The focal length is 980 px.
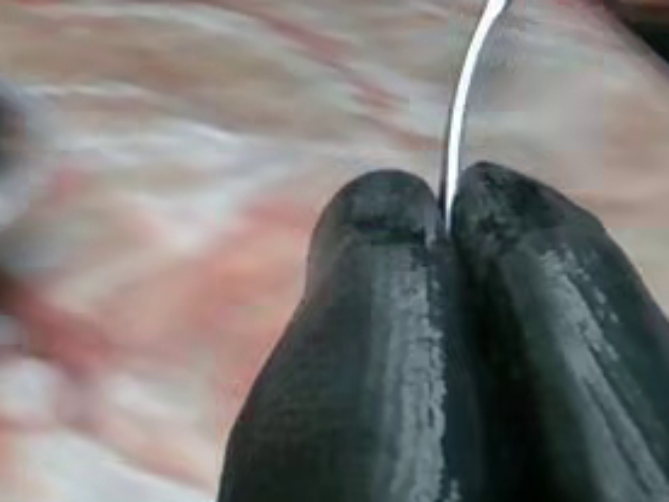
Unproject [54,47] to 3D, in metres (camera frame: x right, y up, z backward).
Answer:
(-0.150, 0.109, -0.515)

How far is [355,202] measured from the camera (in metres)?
0.086

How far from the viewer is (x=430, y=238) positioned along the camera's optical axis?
0.257 ft

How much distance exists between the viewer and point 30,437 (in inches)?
9.08

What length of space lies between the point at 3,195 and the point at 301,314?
21.5 centimetres

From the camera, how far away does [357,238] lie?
78 mm

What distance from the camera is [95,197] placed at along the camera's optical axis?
352 mm

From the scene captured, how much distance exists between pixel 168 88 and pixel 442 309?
426mm

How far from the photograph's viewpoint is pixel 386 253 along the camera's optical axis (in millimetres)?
74

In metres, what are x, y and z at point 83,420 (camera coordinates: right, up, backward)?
(-0.062, -0.042, -0.239)

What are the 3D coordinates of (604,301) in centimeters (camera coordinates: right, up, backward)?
(1.9, -0.4, -6.9)

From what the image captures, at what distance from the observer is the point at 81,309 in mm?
281

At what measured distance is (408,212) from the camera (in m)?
0.082

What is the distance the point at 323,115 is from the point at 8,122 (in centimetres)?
18.9

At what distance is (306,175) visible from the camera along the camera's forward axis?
0.399 m

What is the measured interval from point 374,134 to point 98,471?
0.263 m

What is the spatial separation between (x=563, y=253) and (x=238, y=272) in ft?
0.805
